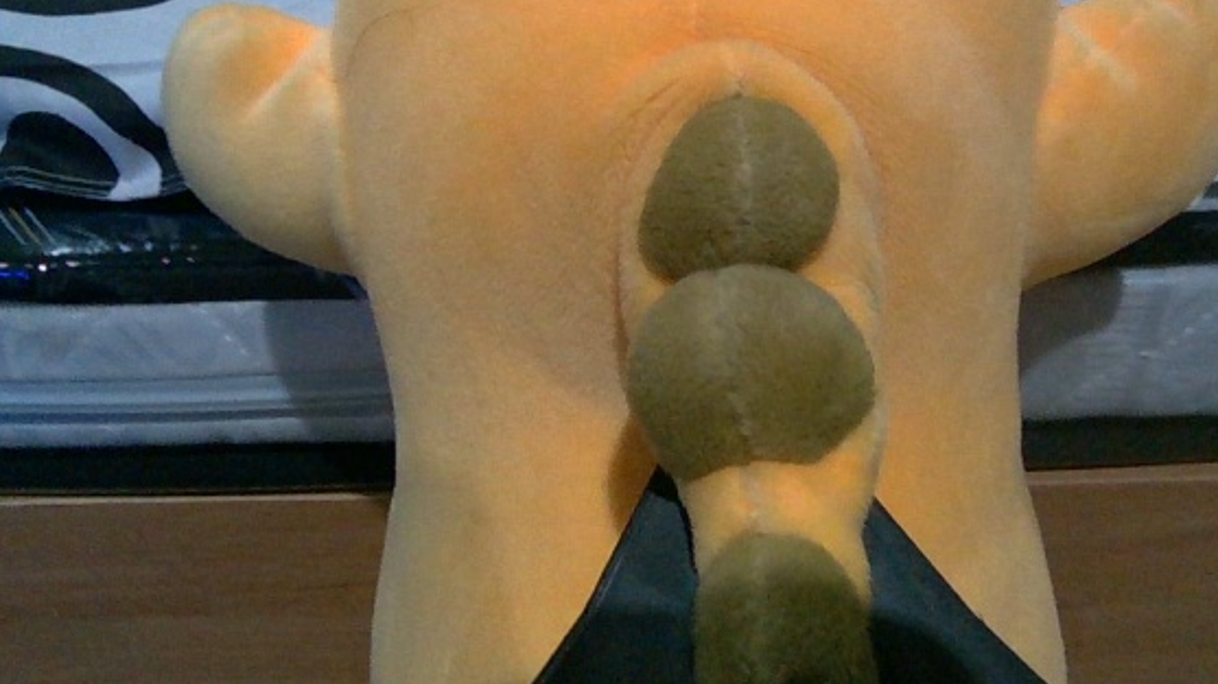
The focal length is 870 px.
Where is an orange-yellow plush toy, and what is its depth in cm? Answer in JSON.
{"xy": [694, 127], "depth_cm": 7.7}
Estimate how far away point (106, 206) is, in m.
0.192
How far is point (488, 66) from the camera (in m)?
0.095
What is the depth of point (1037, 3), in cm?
11.6
